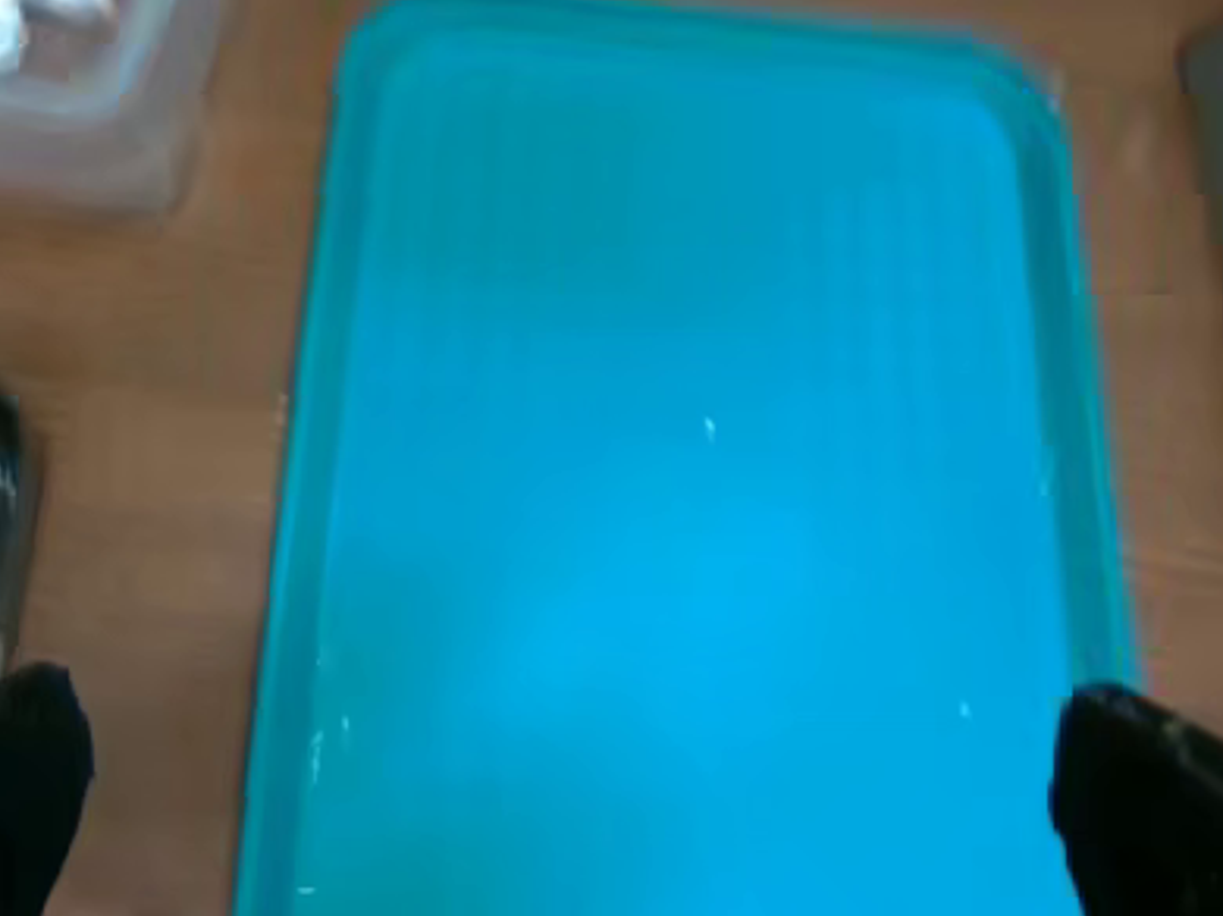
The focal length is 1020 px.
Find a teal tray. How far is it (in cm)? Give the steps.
Position in the image: (700, 607)
Edge pixels: (292, 448), (1113, 529)
Apparent size = sqrt((1113 - 292)^2 + (529 - 448)^2) = 825 px
Actual size ≈ 30.3 cm
Depth = focal length * actual size / apparent size = 1020 * 30.3 / 825 = 37.5 cm
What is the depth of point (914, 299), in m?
0.408
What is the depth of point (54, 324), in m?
0.367
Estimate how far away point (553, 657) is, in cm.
34.9
